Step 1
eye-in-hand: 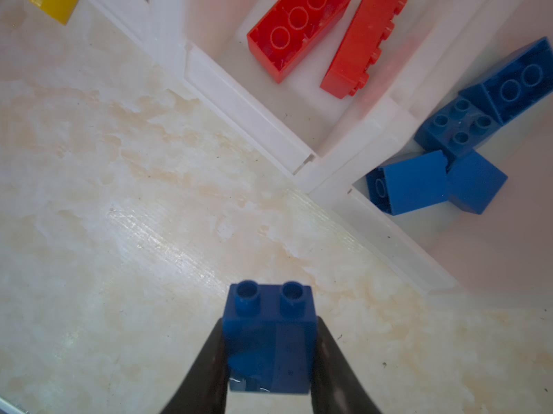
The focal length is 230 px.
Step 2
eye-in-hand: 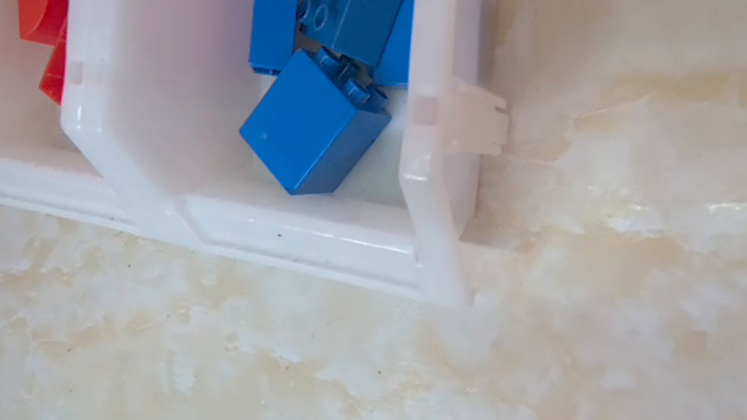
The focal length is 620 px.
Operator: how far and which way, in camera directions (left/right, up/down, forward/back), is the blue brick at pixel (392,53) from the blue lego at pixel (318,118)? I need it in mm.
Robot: right 25, up 21, forward 1
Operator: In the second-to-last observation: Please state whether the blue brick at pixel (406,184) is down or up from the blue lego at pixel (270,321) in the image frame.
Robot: up
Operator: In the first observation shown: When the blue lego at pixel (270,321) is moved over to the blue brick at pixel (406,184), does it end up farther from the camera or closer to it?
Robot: farther
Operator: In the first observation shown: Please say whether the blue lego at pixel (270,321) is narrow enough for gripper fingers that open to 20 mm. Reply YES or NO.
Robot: NO
